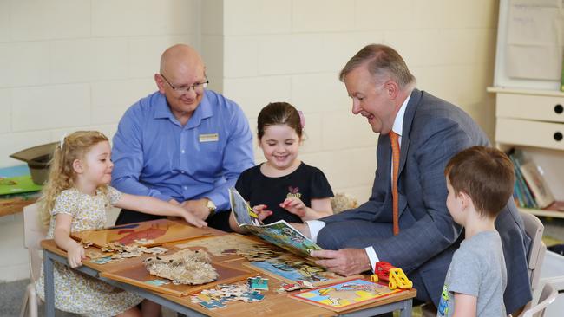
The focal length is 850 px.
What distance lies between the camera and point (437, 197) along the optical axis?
274 cm

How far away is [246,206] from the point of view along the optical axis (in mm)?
2873

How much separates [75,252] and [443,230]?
3.96 feet

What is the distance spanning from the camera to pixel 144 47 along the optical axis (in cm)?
462

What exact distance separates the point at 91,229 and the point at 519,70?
3.40m

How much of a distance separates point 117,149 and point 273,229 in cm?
135

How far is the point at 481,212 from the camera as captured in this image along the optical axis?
251cm

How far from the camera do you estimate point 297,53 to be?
4.99 meters

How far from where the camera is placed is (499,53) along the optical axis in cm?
564

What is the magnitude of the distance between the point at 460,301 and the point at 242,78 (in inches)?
103

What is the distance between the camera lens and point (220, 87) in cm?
473

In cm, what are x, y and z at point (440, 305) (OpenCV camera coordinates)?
(47, 44, 253)

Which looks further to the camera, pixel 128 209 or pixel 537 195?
pixel 537 195

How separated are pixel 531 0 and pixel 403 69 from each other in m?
2.92

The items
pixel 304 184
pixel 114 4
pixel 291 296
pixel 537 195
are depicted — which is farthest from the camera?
pixel 537 195

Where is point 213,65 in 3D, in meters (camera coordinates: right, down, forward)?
(-0.38, -0.52, 4.77)

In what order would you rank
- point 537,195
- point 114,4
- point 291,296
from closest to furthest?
point 291,296
point 114,4
point 537,195

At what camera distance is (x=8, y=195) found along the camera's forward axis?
3896mm

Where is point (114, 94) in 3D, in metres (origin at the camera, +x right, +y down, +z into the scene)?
(-0.90, -0.34, 4.56)

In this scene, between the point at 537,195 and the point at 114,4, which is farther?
the point at 537,195

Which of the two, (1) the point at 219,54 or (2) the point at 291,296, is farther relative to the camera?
(1) the point at 219,54

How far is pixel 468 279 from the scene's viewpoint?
2.42 meters

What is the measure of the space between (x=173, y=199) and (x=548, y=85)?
289cm
